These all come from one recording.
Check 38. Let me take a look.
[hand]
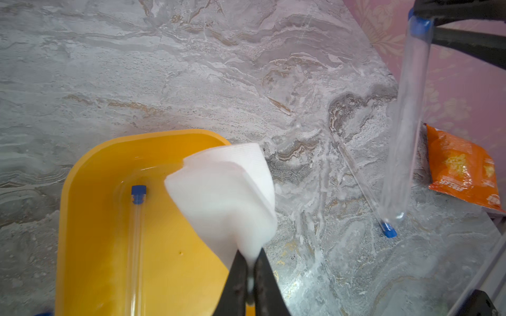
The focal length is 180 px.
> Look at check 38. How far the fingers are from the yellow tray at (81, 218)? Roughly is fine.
0.17 meters
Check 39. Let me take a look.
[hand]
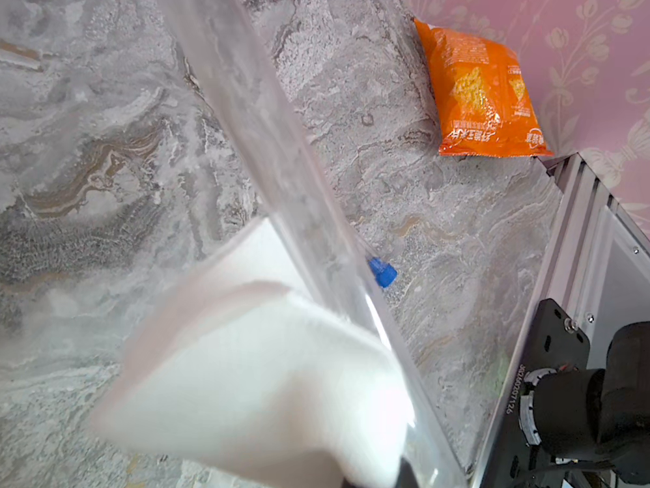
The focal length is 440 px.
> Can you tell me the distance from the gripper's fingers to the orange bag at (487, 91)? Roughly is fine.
0.36 meters
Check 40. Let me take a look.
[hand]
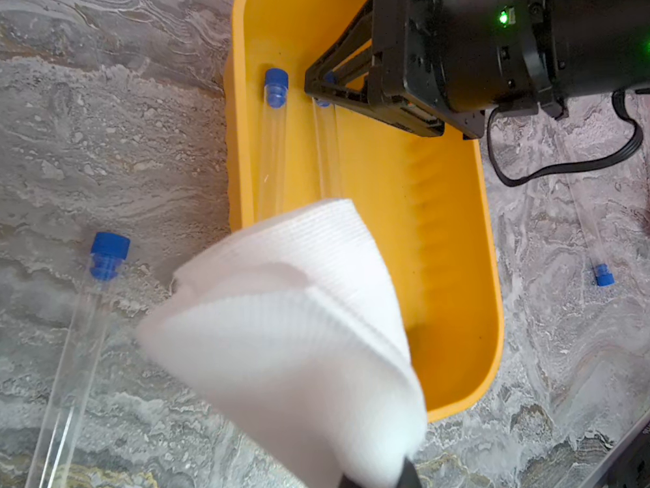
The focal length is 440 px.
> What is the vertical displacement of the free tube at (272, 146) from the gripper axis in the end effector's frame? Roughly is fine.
up 0.01 meters
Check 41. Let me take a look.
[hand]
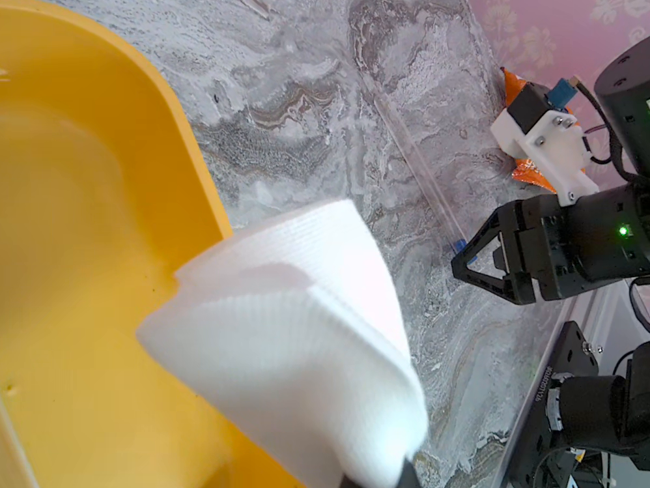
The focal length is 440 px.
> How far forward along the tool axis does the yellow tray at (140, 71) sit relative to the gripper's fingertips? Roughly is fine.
0.13 meters
